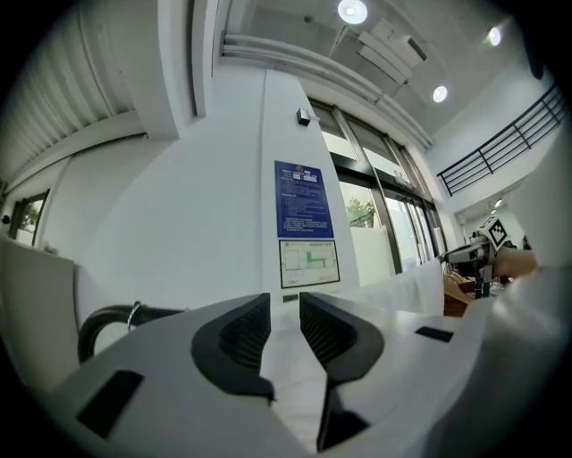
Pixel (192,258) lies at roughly 0.465 meters from the camera.
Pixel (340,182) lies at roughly 1.436 meters from the camera.
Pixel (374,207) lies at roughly 1.486 meters from the camera.
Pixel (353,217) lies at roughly 1.327 meters from the camera.
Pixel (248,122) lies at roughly 0.797 meters from the camera.
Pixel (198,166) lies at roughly 0.591 meters from the camera.
